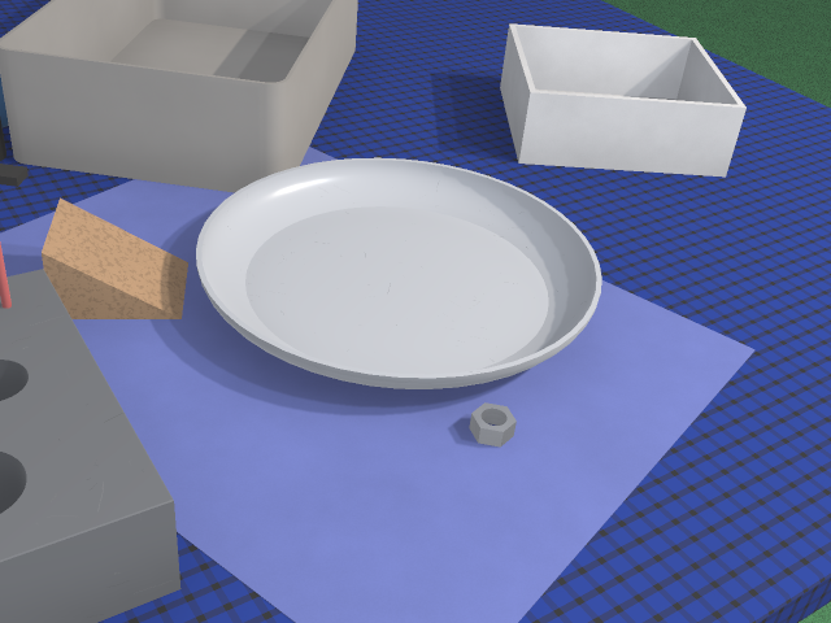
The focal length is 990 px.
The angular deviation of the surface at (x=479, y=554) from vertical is 90 deg.
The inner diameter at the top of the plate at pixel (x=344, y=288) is 8.9 inches.
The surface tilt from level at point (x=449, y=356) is 0 deg.
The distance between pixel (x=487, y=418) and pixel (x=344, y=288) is 5.2 inches.
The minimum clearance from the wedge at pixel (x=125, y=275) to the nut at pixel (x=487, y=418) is 6.8 inches.
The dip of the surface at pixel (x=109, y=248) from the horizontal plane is 32 deg.
